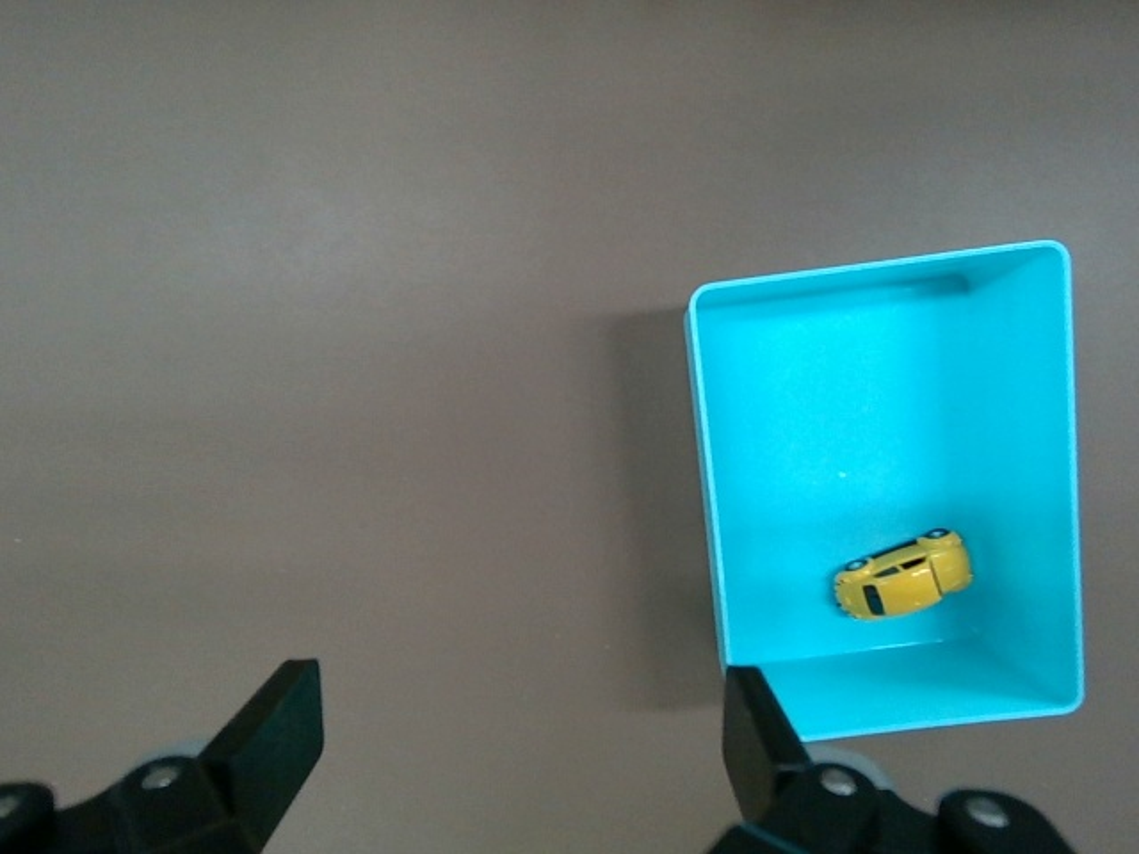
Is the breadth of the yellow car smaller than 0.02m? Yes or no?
No

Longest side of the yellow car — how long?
About 0.105m

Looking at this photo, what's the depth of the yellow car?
About 0.524m

